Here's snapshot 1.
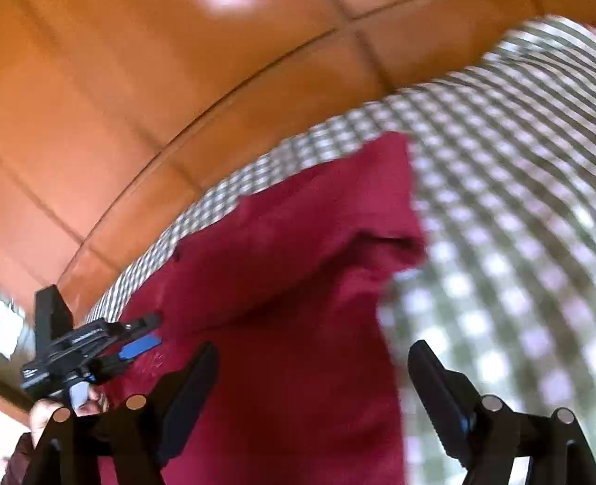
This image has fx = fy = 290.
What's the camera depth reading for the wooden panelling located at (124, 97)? ~39.6 cm
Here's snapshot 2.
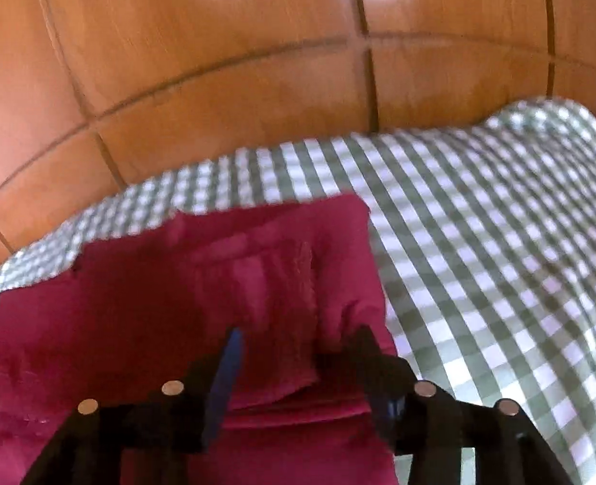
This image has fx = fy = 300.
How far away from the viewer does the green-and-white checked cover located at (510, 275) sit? ~18.0 cm
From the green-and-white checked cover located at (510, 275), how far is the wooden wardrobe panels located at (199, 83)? ~39.7 cm
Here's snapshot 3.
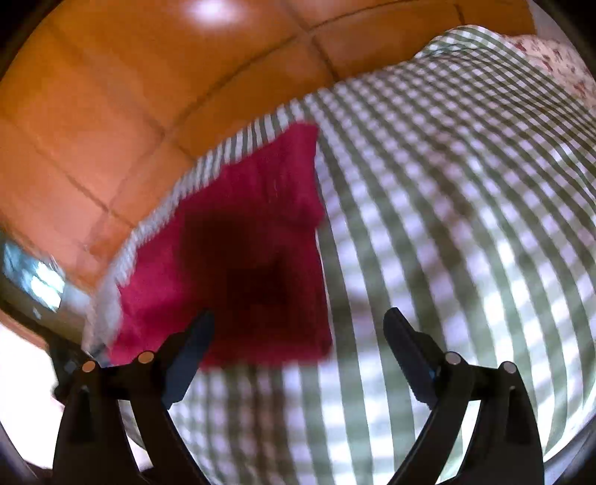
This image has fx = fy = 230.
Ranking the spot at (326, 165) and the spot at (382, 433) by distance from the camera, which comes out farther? The spot at (326, 165)
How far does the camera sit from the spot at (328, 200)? ~22.3 cm
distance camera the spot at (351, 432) ~10.7 cm
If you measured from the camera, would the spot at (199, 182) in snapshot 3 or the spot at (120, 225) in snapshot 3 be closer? The spot at (199, 182) in snapshot 3
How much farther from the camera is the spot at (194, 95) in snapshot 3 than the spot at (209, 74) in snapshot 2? 6.8 cm
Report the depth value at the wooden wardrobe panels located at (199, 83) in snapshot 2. ~32.7 cm
